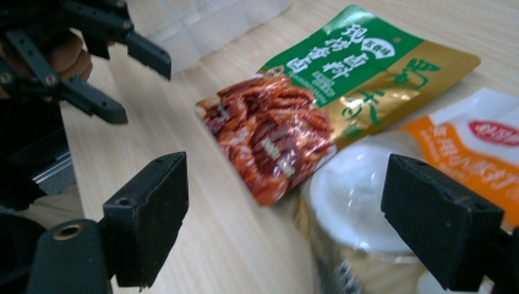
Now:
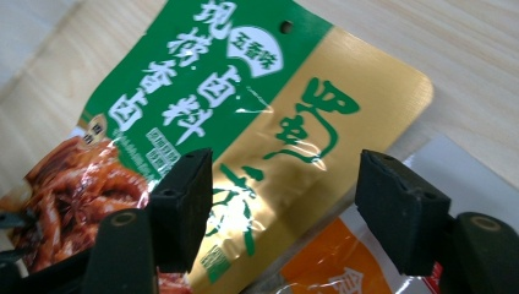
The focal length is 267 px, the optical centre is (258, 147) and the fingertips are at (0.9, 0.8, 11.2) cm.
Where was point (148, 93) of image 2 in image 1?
[312, 58]
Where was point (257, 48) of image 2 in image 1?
[379, 47]
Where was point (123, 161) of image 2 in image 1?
[295, 83]
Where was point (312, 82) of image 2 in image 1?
[413, 60]
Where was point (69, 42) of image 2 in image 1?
[254, 38]
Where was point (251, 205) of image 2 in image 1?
[376, 106]
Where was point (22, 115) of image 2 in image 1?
[216, 67]
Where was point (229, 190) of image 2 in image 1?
[363, 99]
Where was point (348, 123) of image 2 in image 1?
[433, 74]
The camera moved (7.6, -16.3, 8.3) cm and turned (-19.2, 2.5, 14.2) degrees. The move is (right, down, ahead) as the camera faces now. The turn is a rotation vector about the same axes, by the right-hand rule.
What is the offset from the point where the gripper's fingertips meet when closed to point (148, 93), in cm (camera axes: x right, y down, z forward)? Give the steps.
Same point in image 1: (312, 58)
Lens distortion: small
Corrected for the turn = (312, 58) rotated by (19.2, -2.5, -14.2) degrees = (269, -69)
Parallax in y = -69 - 93 = -162 px
Pixels from centre = -69 - 147 = -216 px
Depth = (focal length * move down - pixels from centre * move ahead) / parallax = (267 * (-16.3) - (-216) * 8.3) / (-162) = (-4352.1 - (-1792.8)) / (-162) = -2559.3 / (-162) = 15.8 cm
Right of the camera = (x - centre x) * depth / focal length = (148 - 258) * 15.8 / 267 = -6.5 cm
Down from the camera = (y - centre y) * depth / focal length = (93 - 147) * 15.8 / 267 = -3.2 cm
From the fingertips = (right, down, depth) - fingertips = (-6.5, -3.2, 15.8) - (0.9, 0.8, 11.2) = (-7.4, -4.0, 4.6) cm
Between the fingers? no
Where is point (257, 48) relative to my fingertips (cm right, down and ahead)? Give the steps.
Same point in image 1: (379, 47)
Lens distortion: small
Corrected for the turn = (379, 47) rotated by (19.2, -2.5, -14.2) degrees = (345, -105)
Parallax in y = -105 - 48 = -153 px
Pixels from centre = -105 - 147 = -252 px
Depth = (focal length * move down - pixels from centre * move ahead) / parallax = (267 * (-16.3) - (-252) * 8.3) / (-153) = (-4352.1 - (-2091.6)) / (-153) = -2260.5 / (-153) = 14.8 cm
Right of the camera = (x - centre x) * depth / focal length = (257 - 258) * 14.8 / 267 = -0.1 cm
Down from the camera = (y - centre y) * depth / focal length = (48 - 147) * 14.8 / 267 = -5.5 cm
From the fingertips = (right, down, depth) - fingertips = (-0.1, -5.5, 14.8) - (0.9, 0.8, 11.2) = (-1.0, -6.3, 3.6) cm
Between the fingers? no
